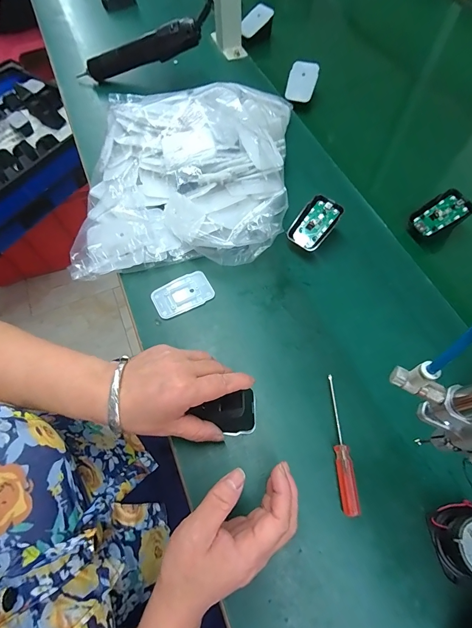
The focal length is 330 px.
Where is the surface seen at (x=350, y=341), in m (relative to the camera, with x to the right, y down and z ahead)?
(0.127, 0.030, 0.367)

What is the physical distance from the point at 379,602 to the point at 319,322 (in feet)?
0.833

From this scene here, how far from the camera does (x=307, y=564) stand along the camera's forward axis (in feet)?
0.936

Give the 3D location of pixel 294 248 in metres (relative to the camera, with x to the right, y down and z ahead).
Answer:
(0.076, -0.084, 0.429)

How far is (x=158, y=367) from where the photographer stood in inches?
10.99

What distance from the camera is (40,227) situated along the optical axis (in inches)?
47.92

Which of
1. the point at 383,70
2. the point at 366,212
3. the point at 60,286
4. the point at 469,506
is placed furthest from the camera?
the point at 60,286

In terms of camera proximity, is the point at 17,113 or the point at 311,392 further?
the point at 17,113

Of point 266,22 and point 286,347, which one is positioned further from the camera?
point 266,22

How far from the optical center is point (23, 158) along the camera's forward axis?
2.765 feet

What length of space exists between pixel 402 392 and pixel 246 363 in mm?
162

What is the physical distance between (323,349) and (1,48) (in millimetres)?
1690

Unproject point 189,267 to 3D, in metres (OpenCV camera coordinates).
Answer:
(-0.059, -0.059, 0.418)

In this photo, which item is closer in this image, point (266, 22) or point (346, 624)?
point (346, 624)

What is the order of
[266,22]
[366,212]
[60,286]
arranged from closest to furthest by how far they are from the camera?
[366,212] → [266,22] → [60,286]

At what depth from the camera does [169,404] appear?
10.50 inches

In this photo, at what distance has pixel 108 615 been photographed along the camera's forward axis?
9.07 inches

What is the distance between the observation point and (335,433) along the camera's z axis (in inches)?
12.83

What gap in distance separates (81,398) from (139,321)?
137 millimetres

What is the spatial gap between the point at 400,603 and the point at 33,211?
1.054 metres

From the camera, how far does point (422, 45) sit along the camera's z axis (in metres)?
0.825

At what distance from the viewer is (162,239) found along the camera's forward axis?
0.413 meters

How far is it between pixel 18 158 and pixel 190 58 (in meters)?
0.540
